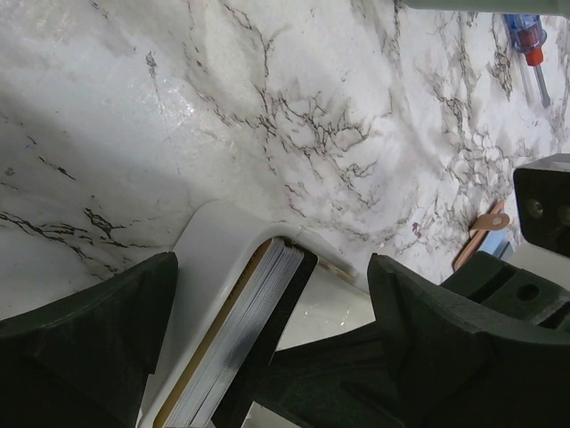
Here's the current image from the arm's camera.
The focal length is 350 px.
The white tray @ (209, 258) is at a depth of 14.7 centimeters.
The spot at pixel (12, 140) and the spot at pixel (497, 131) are 39.7 centimeters apart.
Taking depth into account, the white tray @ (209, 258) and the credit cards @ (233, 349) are 3.9 centimeters apart.
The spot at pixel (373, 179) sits 25.4 centimeters from the camera.
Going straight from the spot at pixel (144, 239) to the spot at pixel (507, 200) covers 45.0 centimeters.
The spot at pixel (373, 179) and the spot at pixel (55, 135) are 19.5 centimeters apart.
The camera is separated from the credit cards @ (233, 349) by 14.5 centimeters.
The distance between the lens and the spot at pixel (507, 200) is 44.5 centimeters.
